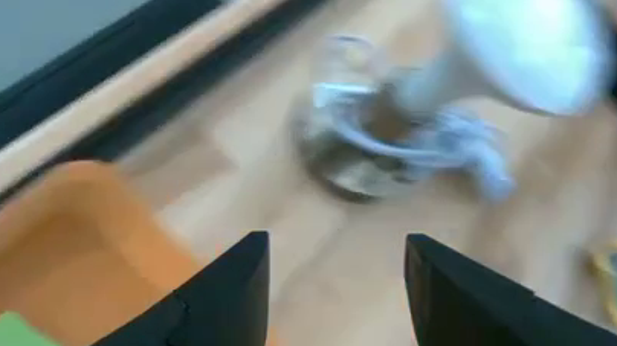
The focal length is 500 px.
pixel (232, 221) compared to pixel (81, 63), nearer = pixel (232, 221)
pixel (228, 189) depth estimate = 32.2 cm
depth at pixel (40, 26) = 119.1 cm
farther from viewpoint pixel (193, 223) vs pixel (312, 99) = pixel (312, 99)
pixel (26, 0) distance from viewpoint = 119.6 cm
estimated 3D distance, pixel (81, 63) to pixel (228, 189) = 40.7 cm
spatial distance pixel (232, 221) to pixel (26, 0) = 118.9 cm
